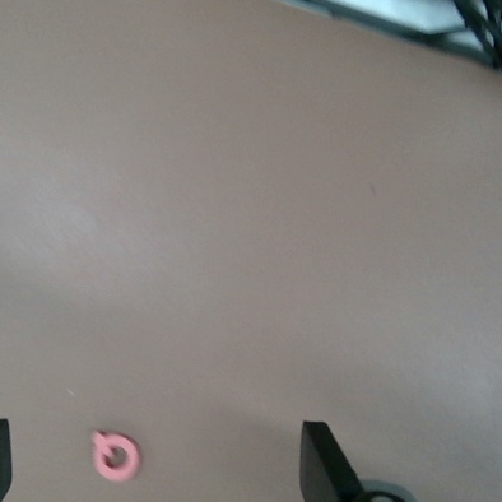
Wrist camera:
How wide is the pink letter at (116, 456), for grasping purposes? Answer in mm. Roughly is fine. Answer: Approximately 36 mm.
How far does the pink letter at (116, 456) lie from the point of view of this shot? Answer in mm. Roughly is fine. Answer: Approximately 372 mm.
